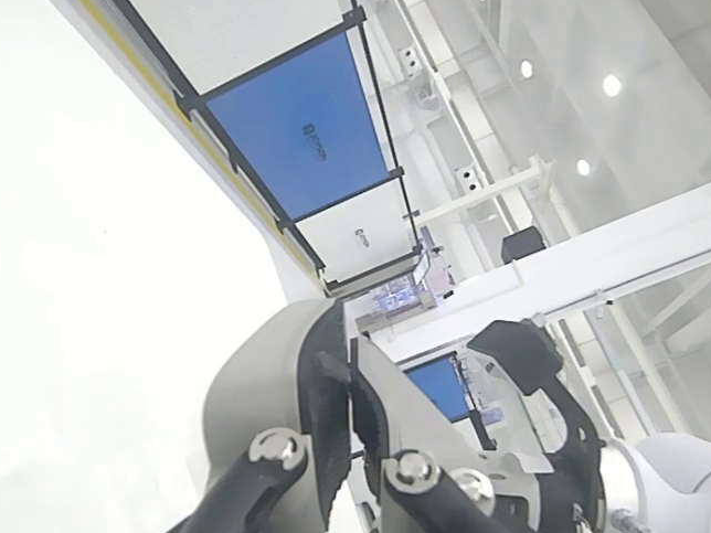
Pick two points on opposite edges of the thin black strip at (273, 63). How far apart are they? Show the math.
True size ~ 70.1 cm
Endpoints: (209, 101), (363, 12)
Size in the image = sqrt((363 - 209)**2 + (101 - 12)**2) = 178 px
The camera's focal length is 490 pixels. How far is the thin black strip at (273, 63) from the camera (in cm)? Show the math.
Depth = focal length * true size / size in the image = 490 * 70.1 / 178 = 193.0 cm
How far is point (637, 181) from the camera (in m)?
3.874
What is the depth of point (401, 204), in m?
2.988
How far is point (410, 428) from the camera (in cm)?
10.6
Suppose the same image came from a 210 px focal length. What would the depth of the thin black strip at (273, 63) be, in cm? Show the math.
Depth = focal length * true size / size in the image = 210 * 70.1 / 178 = 82.7 cm
